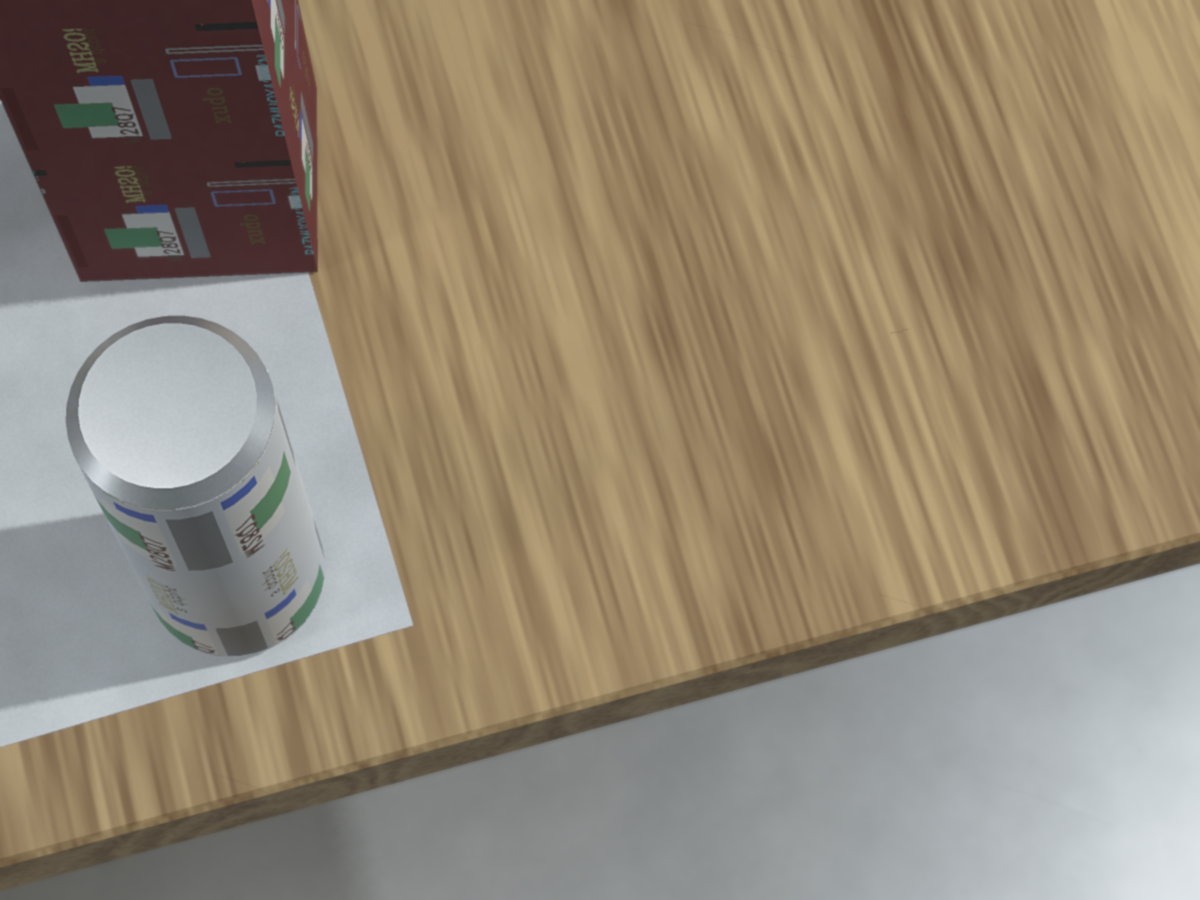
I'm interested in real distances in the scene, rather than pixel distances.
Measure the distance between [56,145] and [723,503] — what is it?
0.222 meters

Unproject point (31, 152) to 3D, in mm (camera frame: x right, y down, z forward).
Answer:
(-160, -84, 758)

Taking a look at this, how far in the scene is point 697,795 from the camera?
1.547 metres

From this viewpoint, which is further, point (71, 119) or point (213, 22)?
point (71, 119)

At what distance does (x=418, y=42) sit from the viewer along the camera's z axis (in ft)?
2.855

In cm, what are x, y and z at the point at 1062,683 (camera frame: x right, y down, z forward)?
(26.9, 13.6, 157.0)

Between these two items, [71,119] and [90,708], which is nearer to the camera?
[71,119]

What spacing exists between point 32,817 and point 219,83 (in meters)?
0.220

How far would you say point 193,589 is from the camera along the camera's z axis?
732 mm

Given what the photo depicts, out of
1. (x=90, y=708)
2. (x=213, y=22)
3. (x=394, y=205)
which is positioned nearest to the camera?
(x=213, y=22)

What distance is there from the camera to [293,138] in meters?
0.780

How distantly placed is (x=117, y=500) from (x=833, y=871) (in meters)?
0.920

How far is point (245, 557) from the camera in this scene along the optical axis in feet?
2.361

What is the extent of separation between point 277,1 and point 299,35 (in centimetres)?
6.0

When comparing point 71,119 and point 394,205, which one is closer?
point 71,119

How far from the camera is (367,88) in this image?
0.864m

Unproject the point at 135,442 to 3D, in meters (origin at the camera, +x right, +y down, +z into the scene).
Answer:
(-0.116, -0.002, 0.675)

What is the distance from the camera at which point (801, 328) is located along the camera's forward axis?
2.732 ft

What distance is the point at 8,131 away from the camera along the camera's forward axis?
859 mm

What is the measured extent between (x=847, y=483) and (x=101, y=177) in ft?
0.782

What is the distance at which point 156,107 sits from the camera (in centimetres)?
73.7

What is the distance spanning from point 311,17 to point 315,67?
0.73 inches

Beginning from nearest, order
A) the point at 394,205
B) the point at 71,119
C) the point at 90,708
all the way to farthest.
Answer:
the point at 71,119
the point at 90,708
the point at 394,205
